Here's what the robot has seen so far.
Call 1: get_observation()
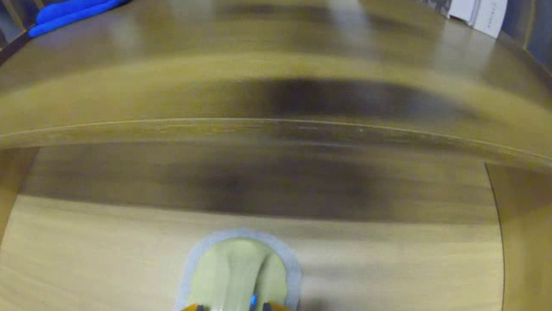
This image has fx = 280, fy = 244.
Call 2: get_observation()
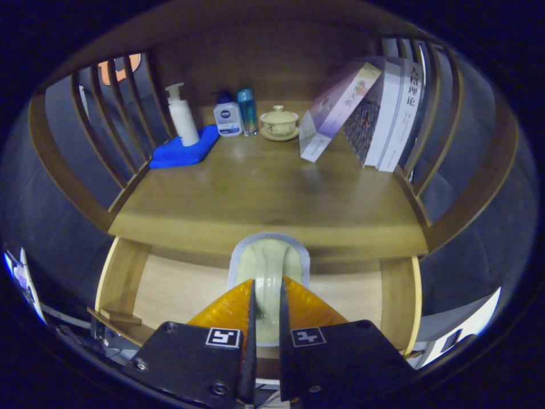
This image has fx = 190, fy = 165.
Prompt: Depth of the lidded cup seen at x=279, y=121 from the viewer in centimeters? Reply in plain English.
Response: The camera sees the lidded cup seen at x=279, y=121 at a depth of 34.4 cm.

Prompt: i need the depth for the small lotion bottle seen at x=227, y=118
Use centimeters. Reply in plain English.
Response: Along the camera's viewing axis, the small lotion bottle seen at x=227, y=118 is 38.0 cm out.

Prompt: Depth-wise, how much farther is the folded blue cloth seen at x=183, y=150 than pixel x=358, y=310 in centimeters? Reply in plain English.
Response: The extra depth of the folded blue cloth seen at x=183, y=150 over pixel x=358, y=310 is 10.6 cm.

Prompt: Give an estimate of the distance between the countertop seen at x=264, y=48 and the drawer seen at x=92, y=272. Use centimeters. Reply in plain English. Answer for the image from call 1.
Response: The 3D distance between the countertop seen at x=264, y=48 and the drawer seen at x=92, y=272 comes to 22.6 cm.

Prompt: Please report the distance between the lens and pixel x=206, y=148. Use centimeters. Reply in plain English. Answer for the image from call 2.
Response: In camera coordinates, pixel x=206, y=148 has a depth of 37.6 cm.

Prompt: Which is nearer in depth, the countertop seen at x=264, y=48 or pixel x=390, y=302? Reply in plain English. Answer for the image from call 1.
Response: In the depth comparison of the countertop seen at x=264, y=48 and pixel x=390, y=302, the closer one is the countertop seen at x=264, y=48.

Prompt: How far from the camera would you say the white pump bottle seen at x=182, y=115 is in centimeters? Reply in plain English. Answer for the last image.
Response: From where the picture was taken, the white pump bottle seen at x=182, y=115 is about 32.9 cm away.

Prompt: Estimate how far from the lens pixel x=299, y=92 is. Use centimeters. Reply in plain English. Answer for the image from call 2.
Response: Pixel x=299, y=92 appears at a camera distance of 34.6 cm.

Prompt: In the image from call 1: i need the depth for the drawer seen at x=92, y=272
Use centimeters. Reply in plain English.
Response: From the lens, the drawer seen at x=92, y=272 is about 17.1 cm away.

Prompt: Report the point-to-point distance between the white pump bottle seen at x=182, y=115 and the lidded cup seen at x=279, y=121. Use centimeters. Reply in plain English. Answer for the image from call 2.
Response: In the real scene, the white pump bottle seen at x=182, y=115 and the lidded cup seen at x=279, y=121 are separated by 21.2 cm, point to point.

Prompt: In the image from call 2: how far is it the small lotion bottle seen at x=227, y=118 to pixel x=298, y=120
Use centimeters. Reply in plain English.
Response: A string stretched from the small lotion bottle seen at x=227, y=118 to pixel x=298, y=120 would measure 16.8 cm.

